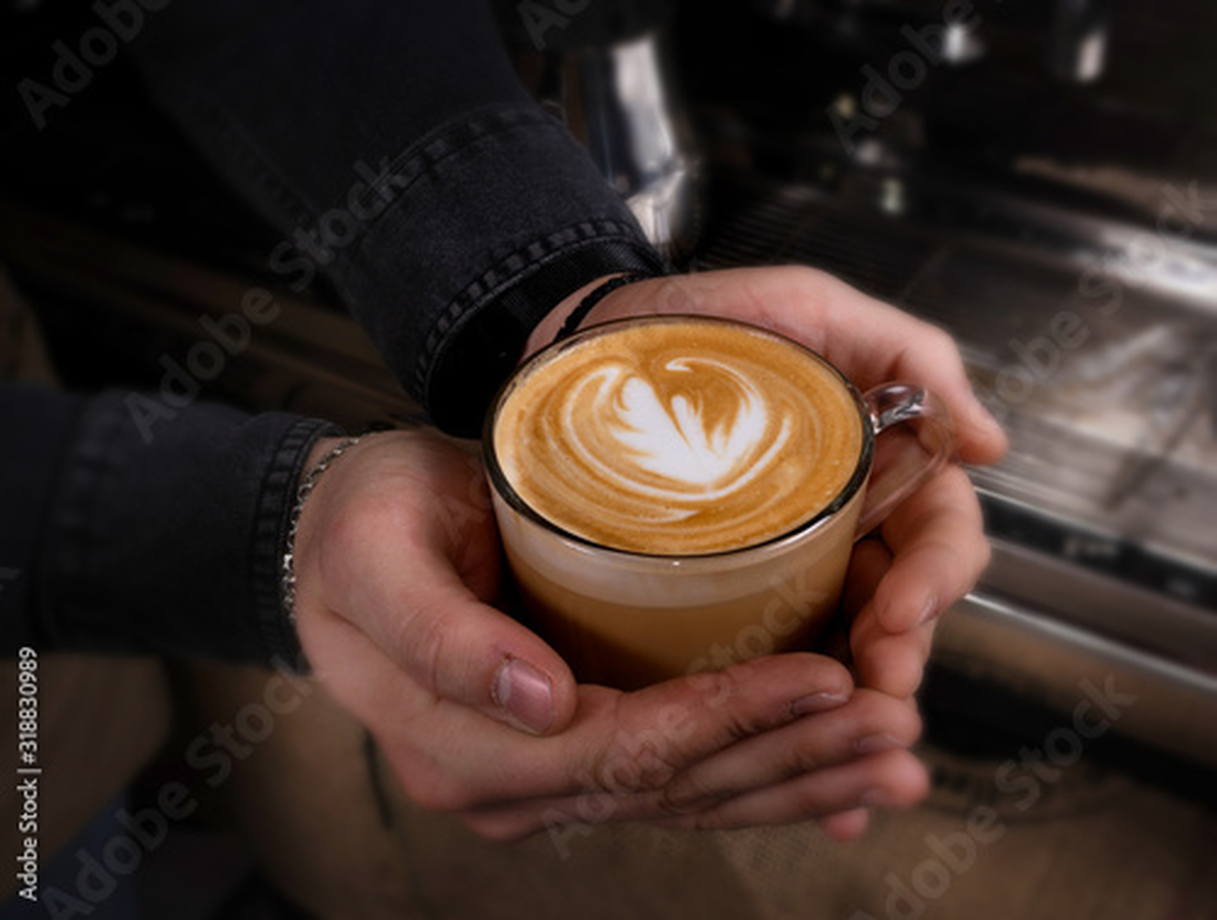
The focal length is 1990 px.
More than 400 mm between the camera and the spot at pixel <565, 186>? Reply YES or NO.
YES.
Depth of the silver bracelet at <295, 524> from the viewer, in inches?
~20.3 in.
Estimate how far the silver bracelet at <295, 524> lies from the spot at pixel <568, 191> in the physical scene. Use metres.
~0.121 m.
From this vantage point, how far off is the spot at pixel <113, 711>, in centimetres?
~54.9 cm.
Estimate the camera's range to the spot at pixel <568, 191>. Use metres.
~0.552 m.
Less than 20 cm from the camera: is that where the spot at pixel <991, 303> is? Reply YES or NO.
NO.
